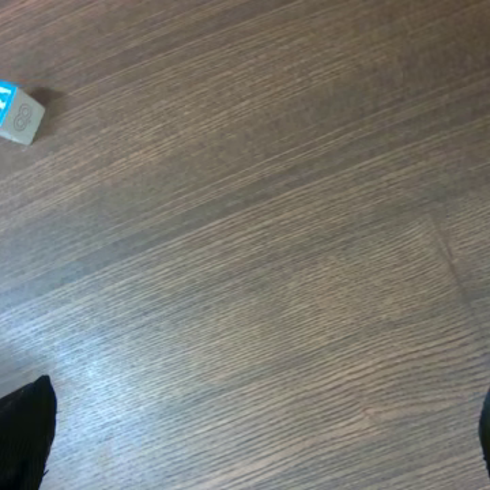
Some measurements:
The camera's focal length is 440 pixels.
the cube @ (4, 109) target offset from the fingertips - 173 millimetres to the left / 32 millimetres up / 223 millimetres forward
